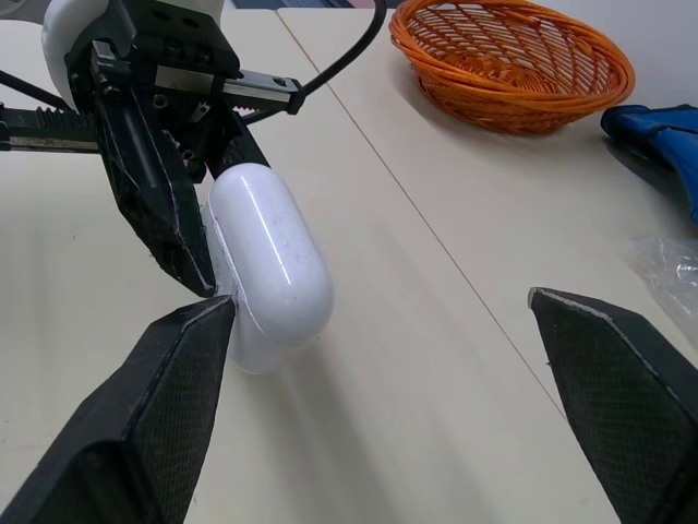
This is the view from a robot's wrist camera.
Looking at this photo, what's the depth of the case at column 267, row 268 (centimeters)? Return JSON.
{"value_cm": 10.4}
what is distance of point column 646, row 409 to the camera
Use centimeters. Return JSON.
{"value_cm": 6.5}
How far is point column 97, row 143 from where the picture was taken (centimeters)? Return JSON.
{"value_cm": 14.5}
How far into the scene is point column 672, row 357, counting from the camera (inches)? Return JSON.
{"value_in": 2.6}
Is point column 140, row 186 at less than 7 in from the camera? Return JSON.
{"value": true}
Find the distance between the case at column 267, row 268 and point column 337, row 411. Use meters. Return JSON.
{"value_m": 0.177}
